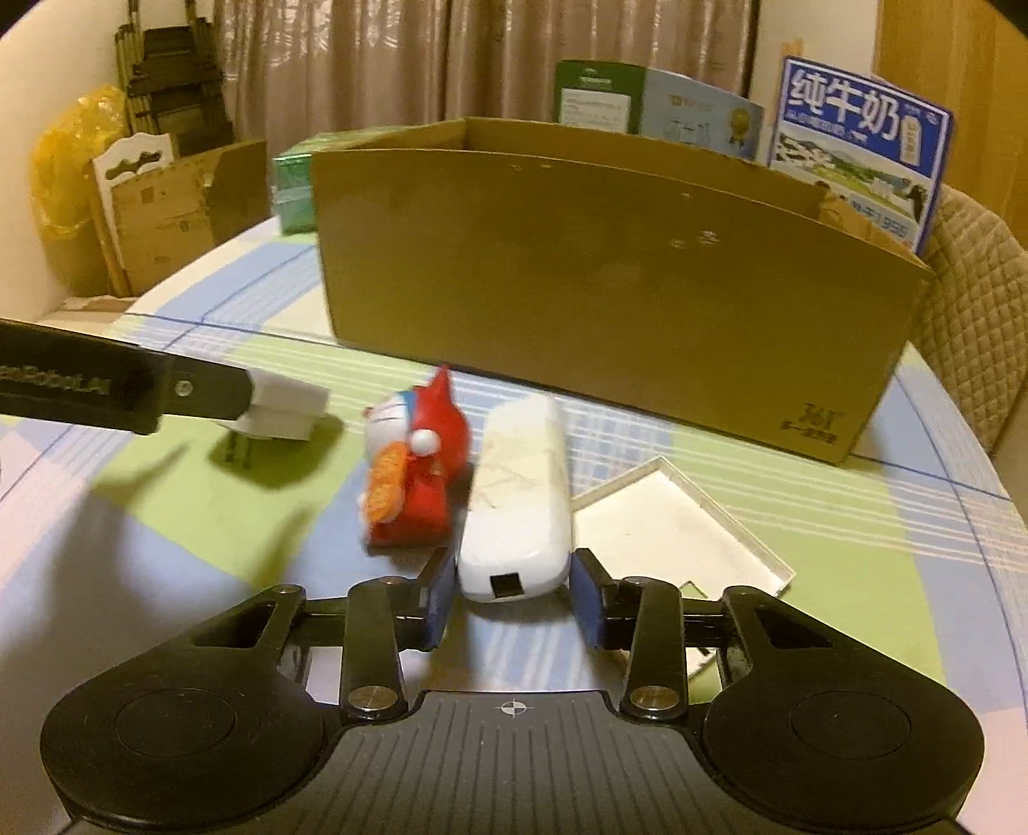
Q: To keep the part of the cardboard box near (705, 288) in view, which half of the photo should you cover, the left or right?
A: Left.
Q: Which of the cardboard box near (705, 288) or the long white remote control would be the wrong answer to 'which is smaller in real life?'
A: The cardboard box.
Q: Would you advise leaving a smaller empty area for the cardboard box near (705, 288) than for the long white remote control on a desk?
A: No.
